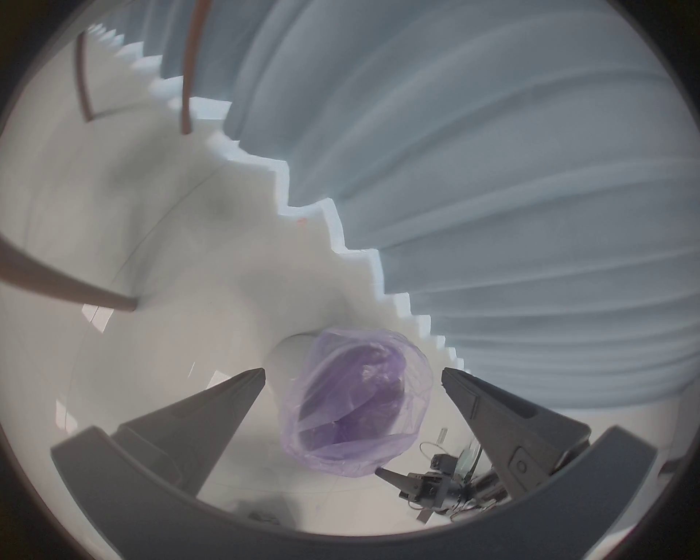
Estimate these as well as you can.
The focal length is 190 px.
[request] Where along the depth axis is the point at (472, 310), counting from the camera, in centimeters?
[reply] 52.4cm
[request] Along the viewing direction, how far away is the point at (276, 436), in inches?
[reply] 14.8in
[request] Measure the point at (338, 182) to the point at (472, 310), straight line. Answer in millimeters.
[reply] 536mm
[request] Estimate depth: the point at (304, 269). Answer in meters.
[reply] 0.488m
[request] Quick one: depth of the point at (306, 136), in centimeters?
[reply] 35.9cm
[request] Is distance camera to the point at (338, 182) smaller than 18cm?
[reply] No
